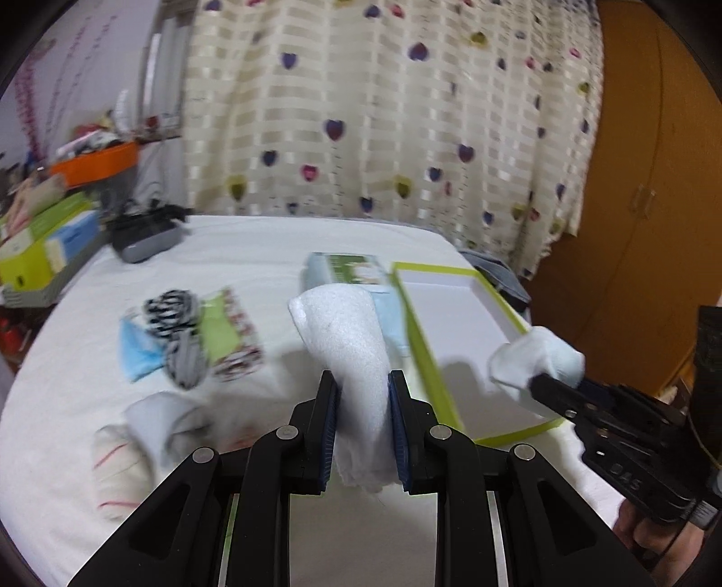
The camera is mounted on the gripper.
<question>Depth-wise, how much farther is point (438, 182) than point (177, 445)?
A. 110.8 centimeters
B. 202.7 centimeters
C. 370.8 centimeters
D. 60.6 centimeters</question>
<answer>D</answer>
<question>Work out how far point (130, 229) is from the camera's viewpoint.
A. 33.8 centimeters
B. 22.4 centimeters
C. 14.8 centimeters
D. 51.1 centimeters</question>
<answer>A</answer>
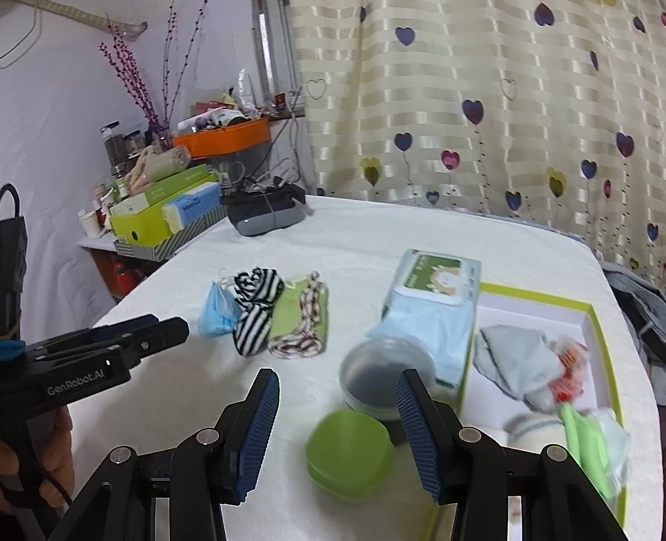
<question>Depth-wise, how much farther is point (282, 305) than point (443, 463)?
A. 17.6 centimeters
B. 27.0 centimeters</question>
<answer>B</answer>
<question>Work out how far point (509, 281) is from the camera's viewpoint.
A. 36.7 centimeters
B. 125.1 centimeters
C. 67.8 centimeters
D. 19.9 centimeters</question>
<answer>A</answer>
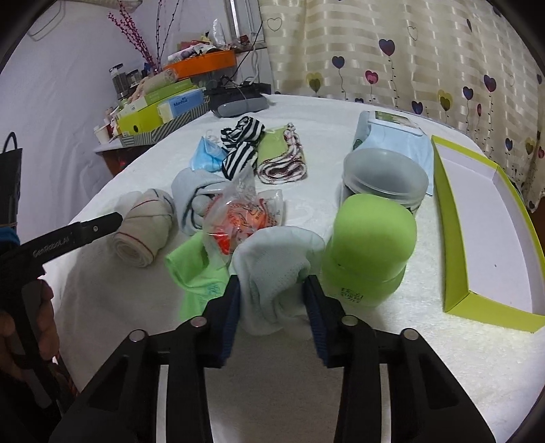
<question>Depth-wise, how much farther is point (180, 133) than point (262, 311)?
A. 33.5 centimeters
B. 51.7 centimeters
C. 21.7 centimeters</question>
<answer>A</answer>
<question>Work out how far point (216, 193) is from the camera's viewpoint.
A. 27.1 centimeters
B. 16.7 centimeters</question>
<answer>B</answer>
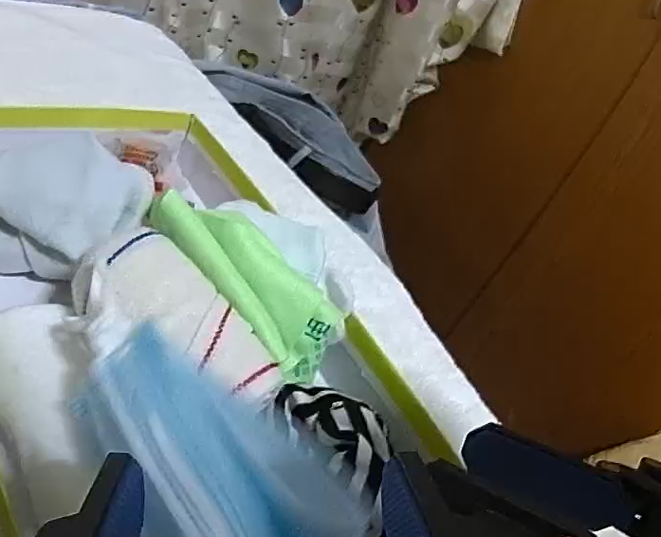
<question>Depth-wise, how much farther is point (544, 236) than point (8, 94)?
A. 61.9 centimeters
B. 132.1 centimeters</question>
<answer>A</answer>
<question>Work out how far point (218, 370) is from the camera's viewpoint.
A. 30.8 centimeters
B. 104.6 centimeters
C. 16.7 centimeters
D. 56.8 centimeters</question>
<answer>C</answer>
